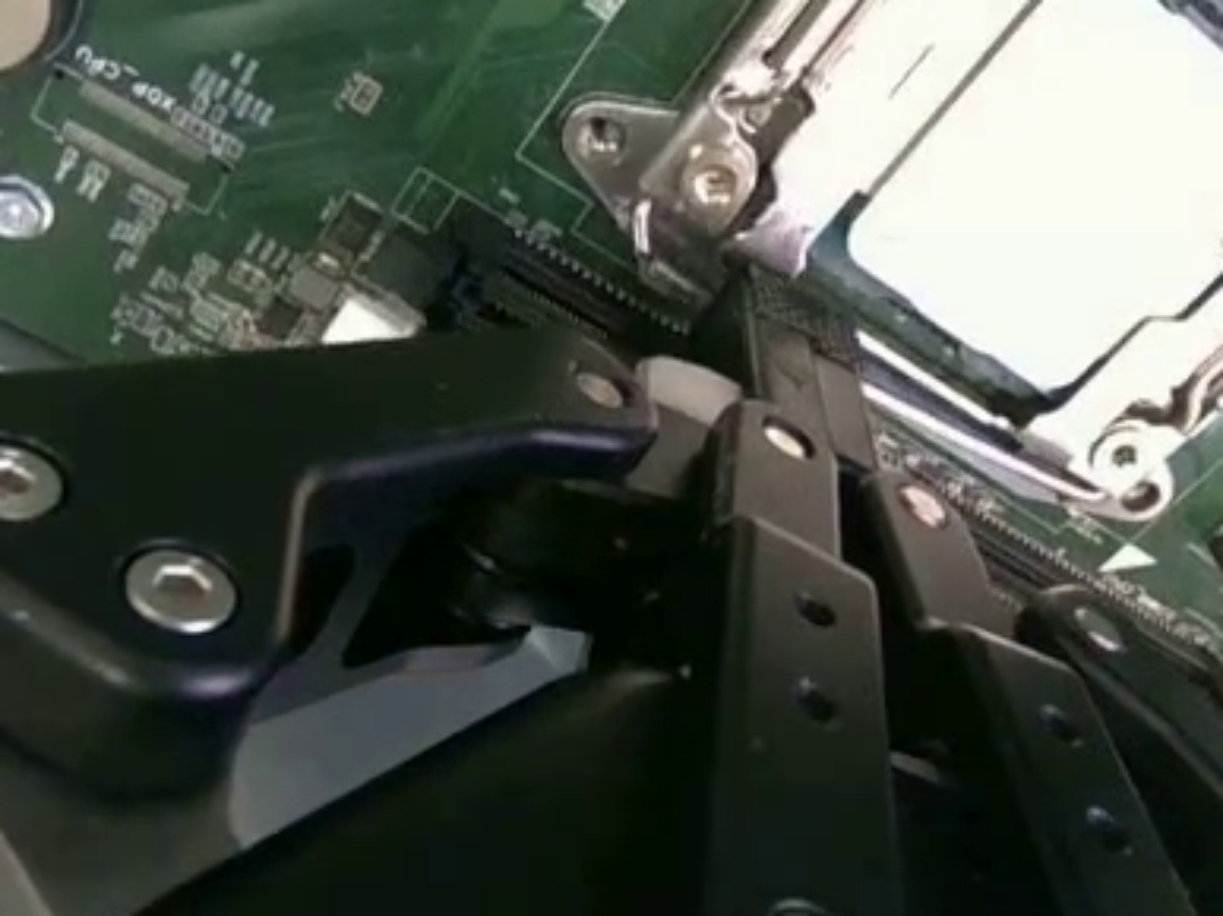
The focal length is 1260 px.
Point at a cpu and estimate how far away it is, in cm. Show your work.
Position in the image: (1079, 194)
Edges: (955, 336), (1213, 41)
Apparent size = sqrt((1213 - 955)^2 + (336 - 41)^2) = 392 px
Actual size: about 4.4 cm
Depth = focal length * actual size / apparent size = 1260 * 4.4 / 392 = 14.1 cm
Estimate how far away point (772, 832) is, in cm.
7.1
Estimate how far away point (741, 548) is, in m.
0.098
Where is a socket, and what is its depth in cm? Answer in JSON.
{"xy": [1158, 115], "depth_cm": 14.2}
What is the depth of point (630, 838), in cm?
7.6
